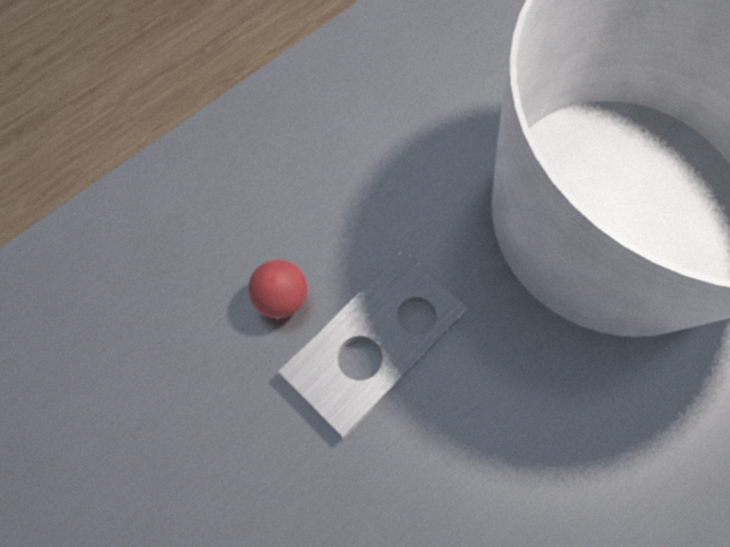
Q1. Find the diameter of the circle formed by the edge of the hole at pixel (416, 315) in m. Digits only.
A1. 0.027

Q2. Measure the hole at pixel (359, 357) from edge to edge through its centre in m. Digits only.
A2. 0.030

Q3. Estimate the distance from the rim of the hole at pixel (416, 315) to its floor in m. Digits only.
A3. 0.010

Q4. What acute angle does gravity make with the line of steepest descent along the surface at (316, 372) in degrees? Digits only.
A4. 90

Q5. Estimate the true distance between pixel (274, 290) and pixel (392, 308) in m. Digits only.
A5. 0.082

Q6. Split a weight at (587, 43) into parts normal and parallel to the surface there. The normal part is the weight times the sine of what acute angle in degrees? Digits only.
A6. 7

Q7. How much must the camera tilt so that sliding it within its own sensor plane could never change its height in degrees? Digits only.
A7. 20

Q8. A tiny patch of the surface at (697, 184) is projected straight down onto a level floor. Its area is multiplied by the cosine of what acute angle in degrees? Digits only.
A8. 0

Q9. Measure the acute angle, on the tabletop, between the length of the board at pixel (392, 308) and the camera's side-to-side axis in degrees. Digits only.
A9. 46

